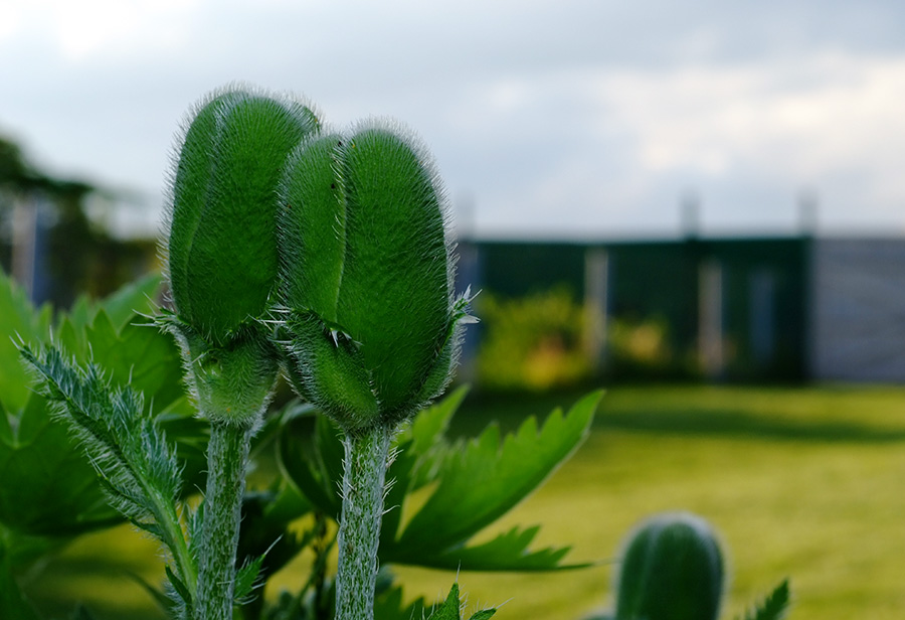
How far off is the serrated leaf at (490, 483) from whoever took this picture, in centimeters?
21.7 centimeters

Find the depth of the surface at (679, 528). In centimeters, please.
27.3 centimeters

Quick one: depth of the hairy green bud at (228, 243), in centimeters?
16.6 centimeters

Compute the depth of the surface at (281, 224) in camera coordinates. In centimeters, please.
16.4 centimeters

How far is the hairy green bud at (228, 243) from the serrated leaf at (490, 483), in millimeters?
69 millimeters

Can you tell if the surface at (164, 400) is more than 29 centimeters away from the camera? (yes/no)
No

